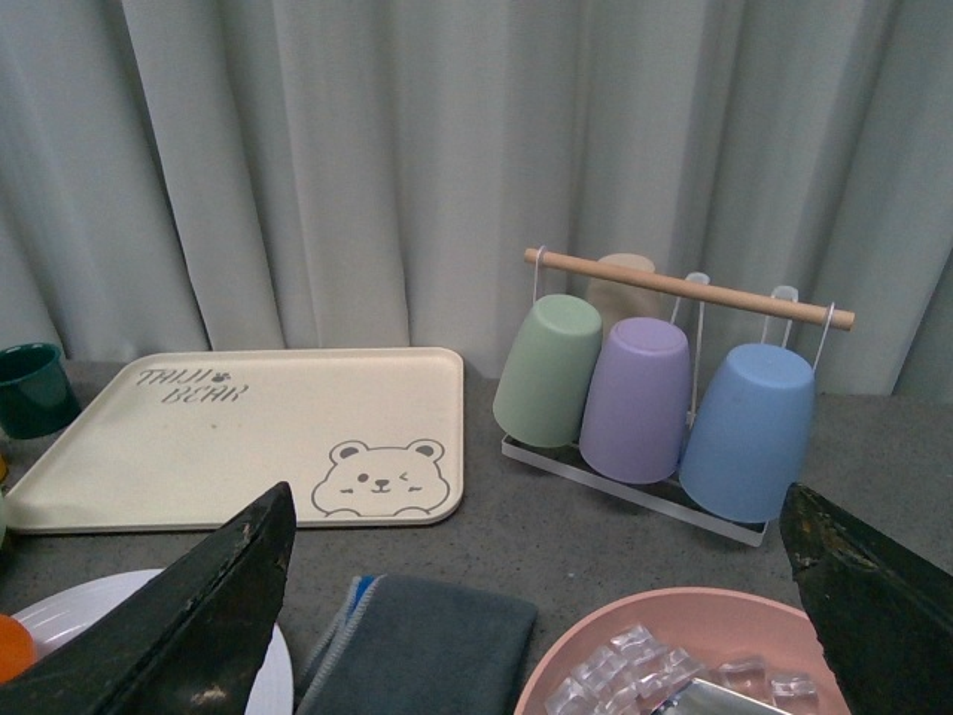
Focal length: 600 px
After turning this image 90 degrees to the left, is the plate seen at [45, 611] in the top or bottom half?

bottom

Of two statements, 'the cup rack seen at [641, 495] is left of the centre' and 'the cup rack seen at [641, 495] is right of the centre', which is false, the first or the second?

the first

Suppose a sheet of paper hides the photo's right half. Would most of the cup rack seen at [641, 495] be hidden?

yes

